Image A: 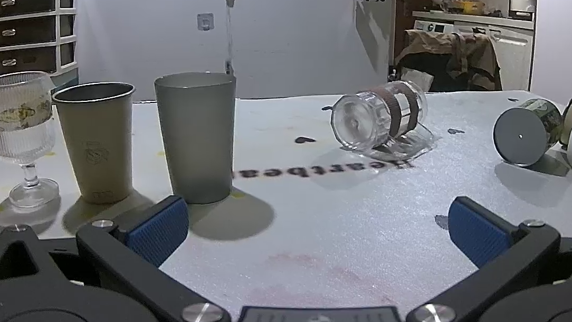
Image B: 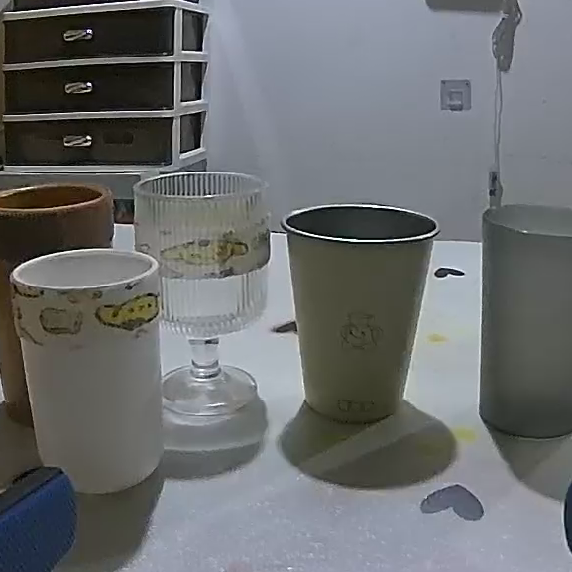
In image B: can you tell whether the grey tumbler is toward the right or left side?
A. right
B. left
A. right
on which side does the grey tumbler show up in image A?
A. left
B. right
A. left
